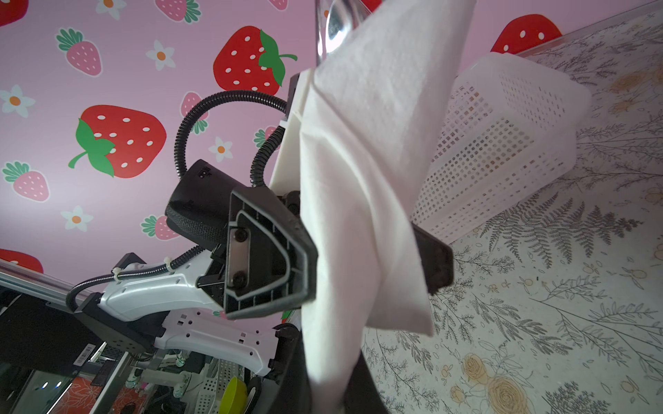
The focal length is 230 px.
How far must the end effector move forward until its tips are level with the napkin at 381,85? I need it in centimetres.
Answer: 1.3 cm
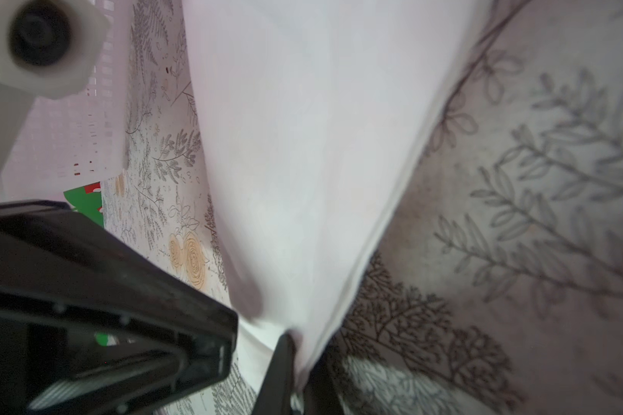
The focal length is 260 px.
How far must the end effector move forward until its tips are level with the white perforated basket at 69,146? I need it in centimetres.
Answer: 19.6 cm
